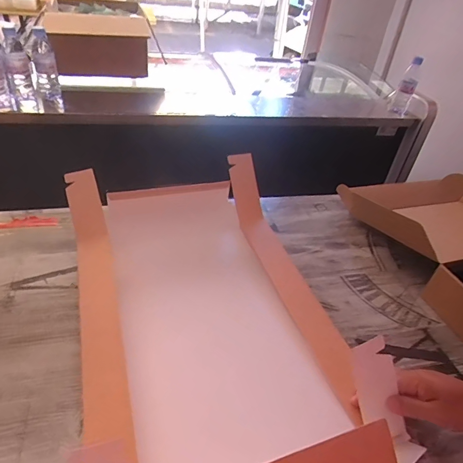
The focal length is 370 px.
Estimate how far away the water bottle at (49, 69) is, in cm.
100.3
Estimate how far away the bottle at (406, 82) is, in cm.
131.9
